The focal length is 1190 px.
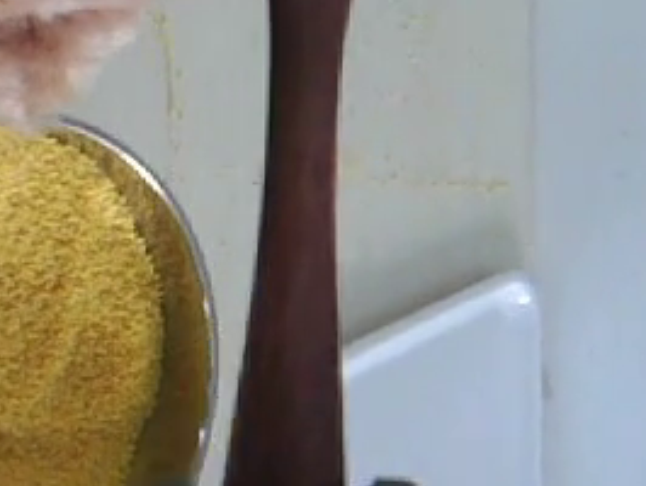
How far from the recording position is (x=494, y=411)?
0.593 m

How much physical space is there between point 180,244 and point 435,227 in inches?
9.42

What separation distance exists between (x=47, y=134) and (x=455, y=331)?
308 millimetres

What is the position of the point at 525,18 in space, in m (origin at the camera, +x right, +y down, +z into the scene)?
(0.098, -0.108, 0.582)

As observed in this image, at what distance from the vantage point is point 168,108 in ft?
1.284

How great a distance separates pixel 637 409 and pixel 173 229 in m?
0.357

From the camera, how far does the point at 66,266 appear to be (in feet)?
0.999

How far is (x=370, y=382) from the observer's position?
19.83 inches

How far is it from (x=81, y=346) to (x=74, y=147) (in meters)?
0.056

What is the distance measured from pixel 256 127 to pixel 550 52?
214 millimetres

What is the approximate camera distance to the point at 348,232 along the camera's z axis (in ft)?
1.581

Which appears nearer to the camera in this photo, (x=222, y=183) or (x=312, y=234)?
(x=312, y=234)

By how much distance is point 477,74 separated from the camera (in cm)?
55.0

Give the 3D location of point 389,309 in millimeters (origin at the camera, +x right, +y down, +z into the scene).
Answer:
(29, 29, 512)

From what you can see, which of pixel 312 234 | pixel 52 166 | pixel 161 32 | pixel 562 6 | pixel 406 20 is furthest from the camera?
pixel 562 6

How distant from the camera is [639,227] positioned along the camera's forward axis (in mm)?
577

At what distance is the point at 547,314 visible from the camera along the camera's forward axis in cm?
61.9

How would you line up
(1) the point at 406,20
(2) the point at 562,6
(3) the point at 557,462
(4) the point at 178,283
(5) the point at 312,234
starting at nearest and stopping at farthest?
(5) the point at 312,234
(4) the point at 178,283
(1) the point at 406,20
(2) the point at 562,6
(3) the point at 557,462

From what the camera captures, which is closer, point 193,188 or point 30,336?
point 30,336

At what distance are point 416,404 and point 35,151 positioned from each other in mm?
290

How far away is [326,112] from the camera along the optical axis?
4.54 inches

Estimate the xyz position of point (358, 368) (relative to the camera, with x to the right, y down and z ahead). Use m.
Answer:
(0.014, 0.051, 0.492)

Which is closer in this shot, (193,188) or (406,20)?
(193,188)
